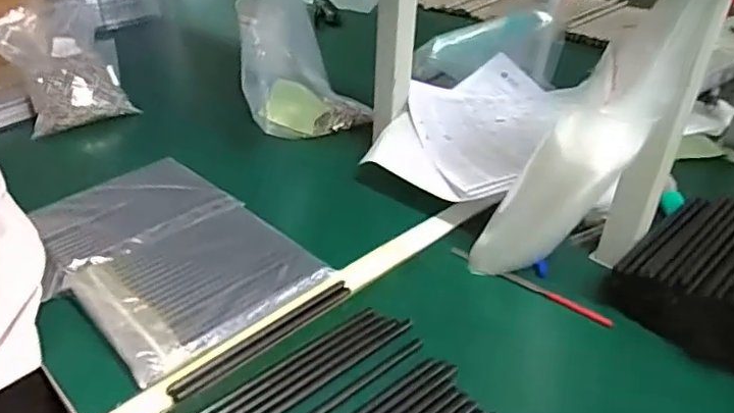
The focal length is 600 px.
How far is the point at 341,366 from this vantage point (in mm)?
469

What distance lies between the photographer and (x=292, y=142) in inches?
31.67

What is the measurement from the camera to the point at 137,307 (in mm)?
486

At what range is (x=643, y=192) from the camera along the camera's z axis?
526 mm

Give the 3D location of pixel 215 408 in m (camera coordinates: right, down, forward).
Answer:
(-0.109, 0.146, 0.431)

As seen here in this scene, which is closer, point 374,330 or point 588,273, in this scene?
point 374,330

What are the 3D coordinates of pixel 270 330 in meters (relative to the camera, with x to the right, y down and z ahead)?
(-0.080, 0.103, 0.495)

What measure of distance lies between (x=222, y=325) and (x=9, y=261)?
18.6 centimetres

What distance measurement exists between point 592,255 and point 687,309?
0.120m

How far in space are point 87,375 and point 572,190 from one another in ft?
1.335

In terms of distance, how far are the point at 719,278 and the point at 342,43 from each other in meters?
0.871

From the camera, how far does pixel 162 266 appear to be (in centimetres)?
53.1

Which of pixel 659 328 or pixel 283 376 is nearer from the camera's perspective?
pixel 283 376

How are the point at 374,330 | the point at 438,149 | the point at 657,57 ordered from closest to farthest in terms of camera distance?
the point at 657,57
the point at 374,330
the point at 438,149

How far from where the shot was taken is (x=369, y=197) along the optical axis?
0.814m

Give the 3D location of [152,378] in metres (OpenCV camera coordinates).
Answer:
(-0.160, 0.129, 0.445)

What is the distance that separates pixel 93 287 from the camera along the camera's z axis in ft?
1.707

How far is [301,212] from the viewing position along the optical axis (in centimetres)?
81.8

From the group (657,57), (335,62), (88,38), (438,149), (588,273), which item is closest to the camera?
(657,57)

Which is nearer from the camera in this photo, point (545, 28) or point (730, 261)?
point (730, 261)

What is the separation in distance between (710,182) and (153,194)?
0.677 m

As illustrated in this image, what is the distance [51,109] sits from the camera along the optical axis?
812 millimetres

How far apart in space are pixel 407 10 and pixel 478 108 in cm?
17.2
